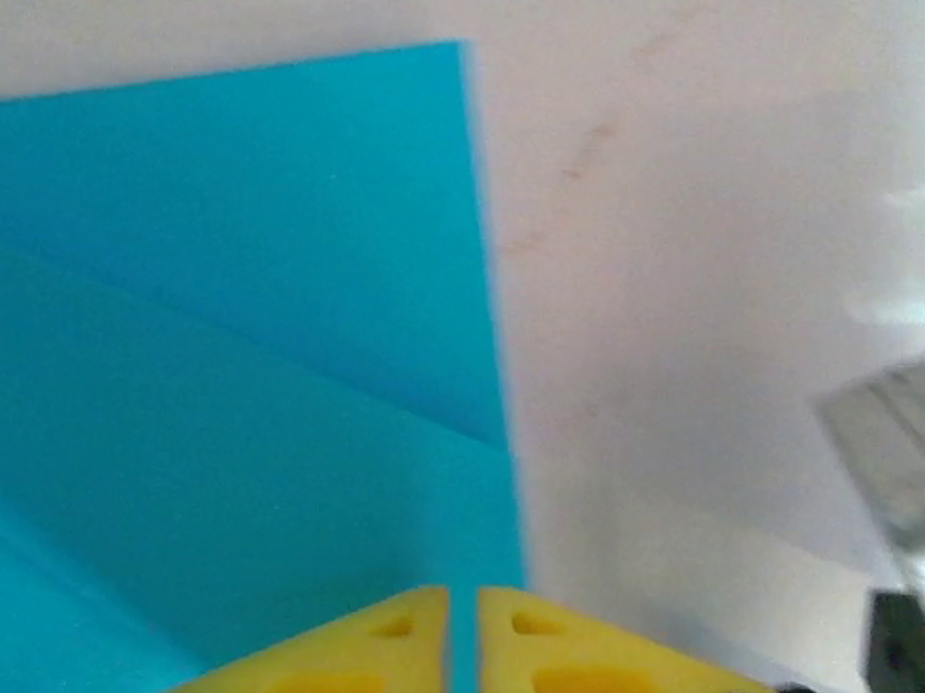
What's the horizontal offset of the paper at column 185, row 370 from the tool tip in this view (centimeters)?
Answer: left by 3.3
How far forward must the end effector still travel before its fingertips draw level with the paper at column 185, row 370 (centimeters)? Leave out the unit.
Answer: 0.8
